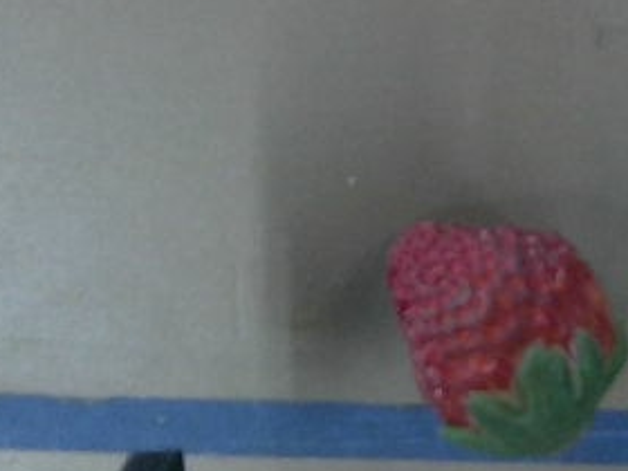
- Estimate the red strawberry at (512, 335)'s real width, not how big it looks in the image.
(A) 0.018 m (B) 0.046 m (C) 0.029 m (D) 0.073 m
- (C) 0.029 m
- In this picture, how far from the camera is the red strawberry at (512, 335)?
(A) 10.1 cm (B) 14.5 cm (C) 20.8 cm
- (B) 14.5 cm
